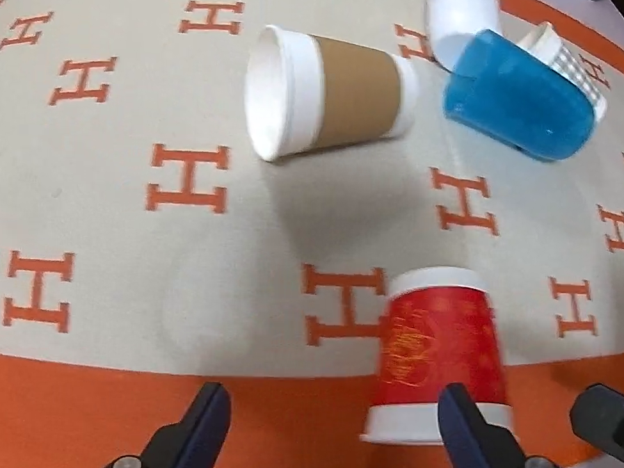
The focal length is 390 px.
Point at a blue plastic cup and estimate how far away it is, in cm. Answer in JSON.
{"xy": [522, 103], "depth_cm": 22.9}
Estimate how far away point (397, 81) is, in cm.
20.0
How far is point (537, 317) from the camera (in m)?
0.246
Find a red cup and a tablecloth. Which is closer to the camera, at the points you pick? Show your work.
Red cup: pixel (435, 356), depth ~ 15.7 cm
Tablecloth: pixel (89, 237), depth ~ 18.9 cm
Comparison: 15.7 < 18.9
Closer: red cup
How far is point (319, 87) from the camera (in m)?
0.176
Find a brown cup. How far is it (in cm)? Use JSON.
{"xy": [326, 93], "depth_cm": 18.0}
